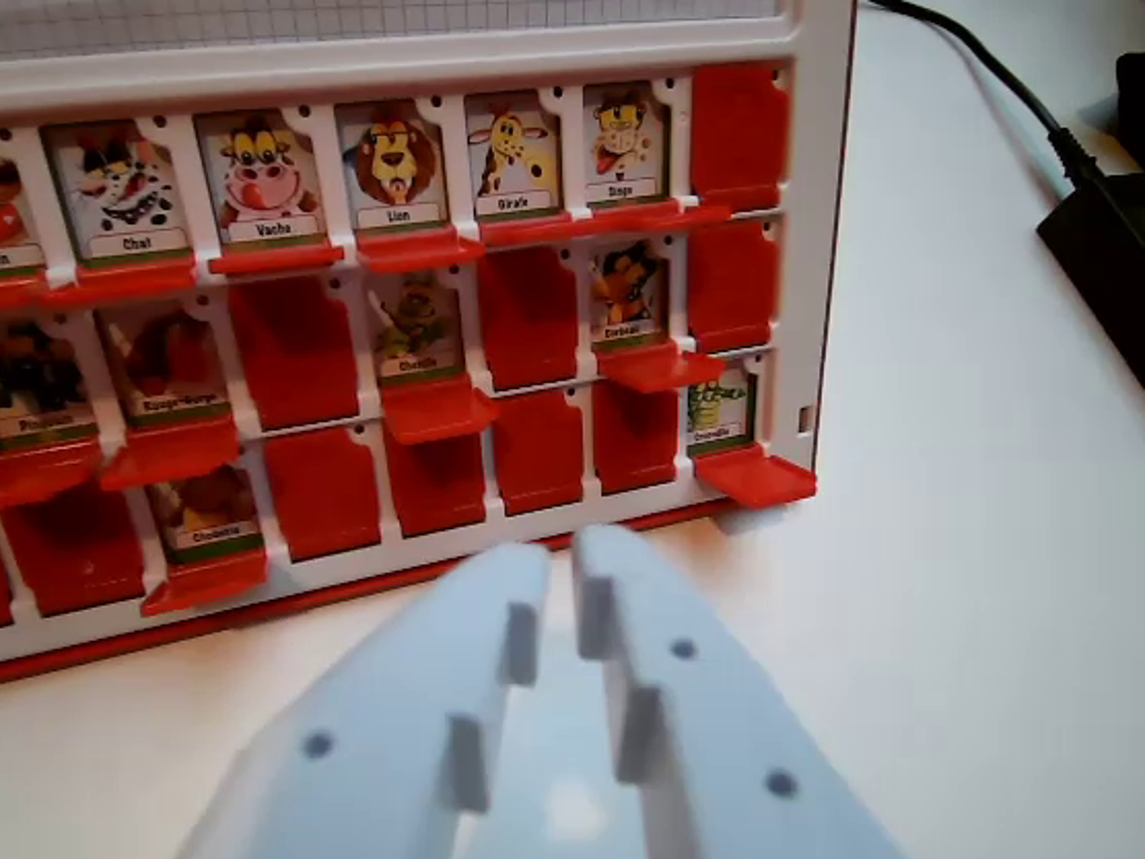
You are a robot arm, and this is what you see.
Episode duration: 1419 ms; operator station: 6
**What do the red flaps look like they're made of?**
They seem to be made of hard, shiny plastic.

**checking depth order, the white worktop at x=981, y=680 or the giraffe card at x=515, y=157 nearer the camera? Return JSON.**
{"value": "giraffe card"}

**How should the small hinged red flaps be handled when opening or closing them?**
Gently, one at a time

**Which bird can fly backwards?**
A hummingbird can fly backwards.

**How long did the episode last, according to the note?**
The episode lasted 1419 ms.

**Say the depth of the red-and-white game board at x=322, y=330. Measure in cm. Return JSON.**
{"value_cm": 18.1}

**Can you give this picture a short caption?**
A gripper waits in front of a game board filled with cartoon animal pictures.

